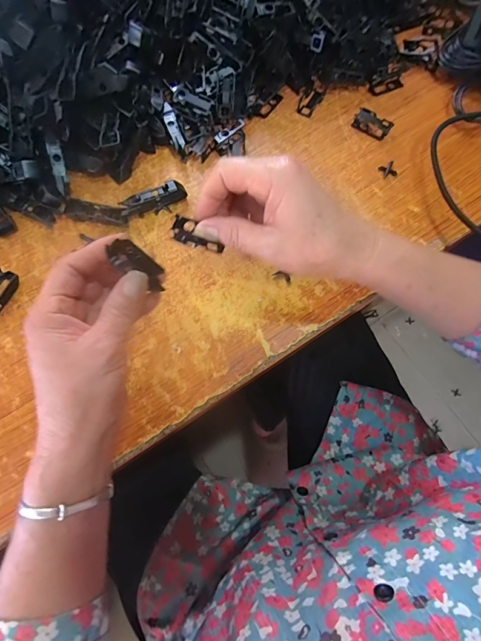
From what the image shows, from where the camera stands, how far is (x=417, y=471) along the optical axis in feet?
1.070

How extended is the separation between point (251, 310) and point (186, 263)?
7.9 centimetres

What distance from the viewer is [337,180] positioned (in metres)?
0.372

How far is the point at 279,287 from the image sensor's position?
1.109ft

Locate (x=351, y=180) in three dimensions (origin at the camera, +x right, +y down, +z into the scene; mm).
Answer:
(115, -146, 372)

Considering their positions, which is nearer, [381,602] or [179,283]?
[381,602]

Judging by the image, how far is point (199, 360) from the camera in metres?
0.319

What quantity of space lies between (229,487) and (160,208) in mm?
355

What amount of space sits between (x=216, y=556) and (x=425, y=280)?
35.6 centimetres

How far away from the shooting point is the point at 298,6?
380mm

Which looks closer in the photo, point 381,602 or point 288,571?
point 381,602

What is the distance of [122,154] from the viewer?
0.363m

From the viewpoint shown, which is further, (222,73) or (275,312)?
(222,73)

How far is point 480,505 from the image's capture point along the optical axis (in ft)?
0.852

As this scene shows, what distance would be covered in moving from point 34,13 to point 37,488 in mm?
429

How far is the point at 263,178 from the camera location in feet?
0.768

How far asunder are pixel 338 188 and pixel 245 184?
16.7 centimetres

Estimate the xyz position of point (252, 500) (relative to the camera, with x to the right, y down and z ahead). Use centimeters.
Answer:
(1.6, 23.3, 46.3)

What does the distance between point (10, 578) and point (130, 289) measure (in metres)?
0.185

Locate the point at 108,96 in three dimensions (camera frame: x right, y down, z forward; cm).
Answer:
(-13.6, -23.1, 36.8)

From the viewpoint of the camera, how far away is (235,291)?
33.9cm

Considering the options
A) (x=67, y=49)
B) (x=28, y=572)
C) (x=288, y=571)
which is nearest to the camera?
(x=28, y=572)

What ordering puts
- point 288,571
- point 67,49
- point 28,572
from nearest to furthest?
1. point 28,572
2. point 288,571
3. point 67,49
